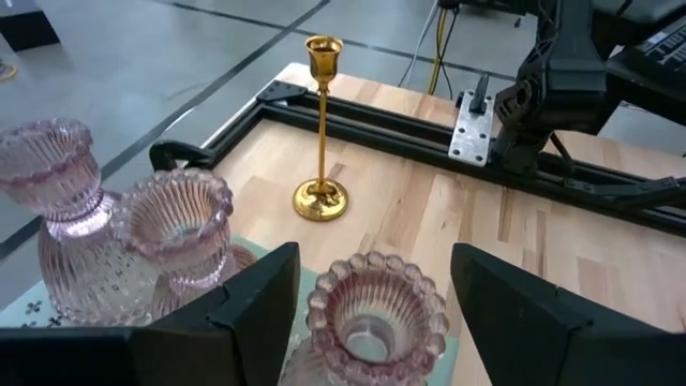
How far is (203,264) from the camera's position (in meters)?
0.126

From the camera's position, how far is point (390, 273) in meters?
0.100

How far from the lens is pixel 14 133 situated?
13.5 cm

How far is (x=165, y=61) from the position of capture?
2299 millimetres

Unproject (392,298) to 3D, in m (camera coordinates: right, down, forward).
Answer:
(0.014, 0.030, 0.100)

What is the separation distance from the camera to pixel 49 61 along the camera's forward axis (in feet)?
7.221

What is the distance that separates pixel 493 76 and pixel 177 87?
83.50 inches

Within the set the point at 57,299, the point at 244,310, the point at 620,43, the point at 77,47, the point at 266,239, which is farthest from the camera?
the point at 77,47

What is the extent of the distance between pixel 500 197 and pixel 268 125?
33.9 centimetres

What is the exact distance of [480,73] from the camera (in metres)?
2.491

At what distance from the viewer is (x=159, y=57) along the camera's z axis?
2327 mm

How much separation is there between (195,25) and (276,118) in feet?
8.907

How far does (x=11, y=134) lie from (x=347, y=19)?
3207 millimetres

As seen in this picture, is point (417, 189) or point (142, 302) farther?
point (417, 189)

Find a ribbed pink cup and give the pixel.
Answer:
[375, 312]

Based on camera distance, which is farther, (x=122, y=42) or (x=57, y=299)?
(x=122, y=42)

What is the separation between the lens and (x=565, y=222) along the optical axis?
0.421 meters

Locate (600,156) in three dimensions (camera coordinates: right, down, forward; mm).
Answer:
(375, -60, 506)
